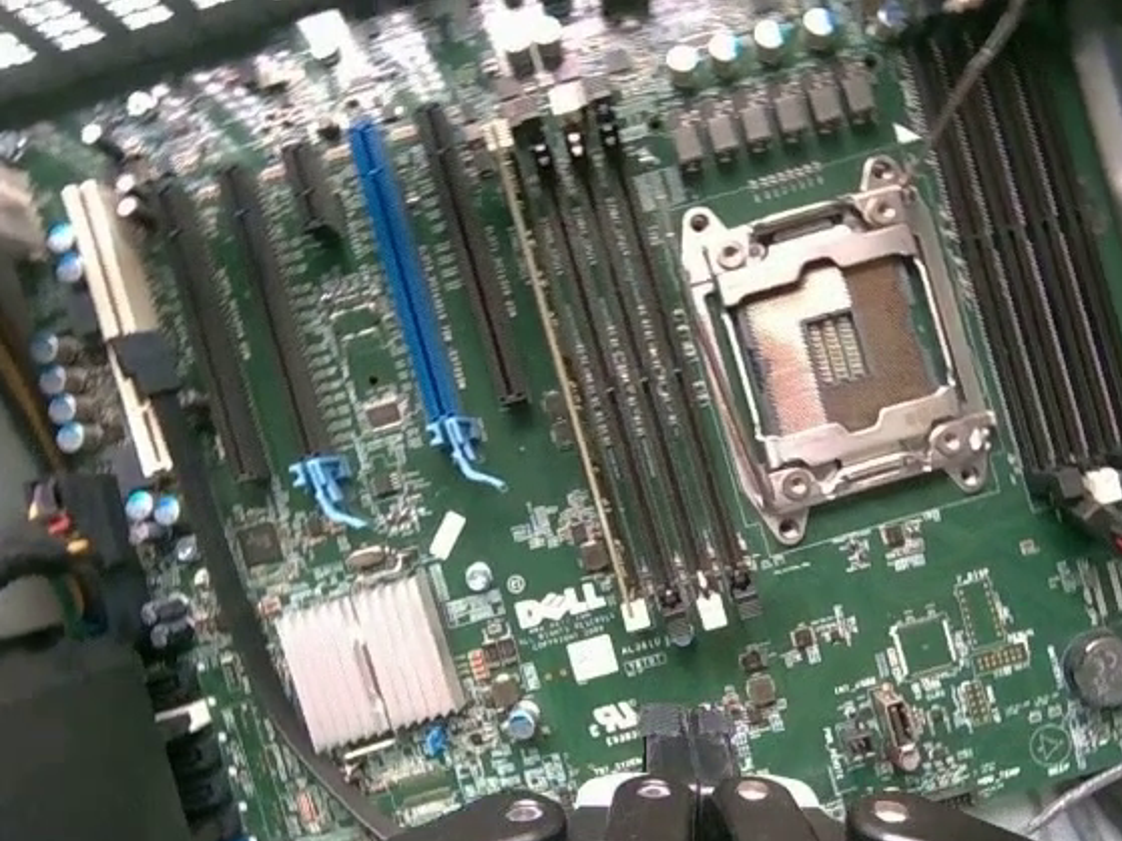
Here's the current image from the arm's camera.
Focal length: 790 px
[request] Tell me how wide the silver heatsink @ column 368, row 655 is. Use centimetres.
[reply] 4.5cm
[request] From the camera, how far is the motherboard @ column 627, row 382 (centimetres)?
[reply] 23.5cm
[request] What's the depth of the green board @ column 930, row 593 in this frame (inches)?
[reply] 9.3in
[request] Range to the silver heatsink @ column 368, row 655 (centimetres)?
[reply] 23.0cm
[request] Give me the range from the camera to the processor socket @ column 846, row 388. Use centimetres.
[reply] 23.2cm
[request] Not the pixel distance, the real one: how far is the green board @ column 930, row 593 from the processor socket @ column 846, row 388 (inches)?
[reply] 2.6in
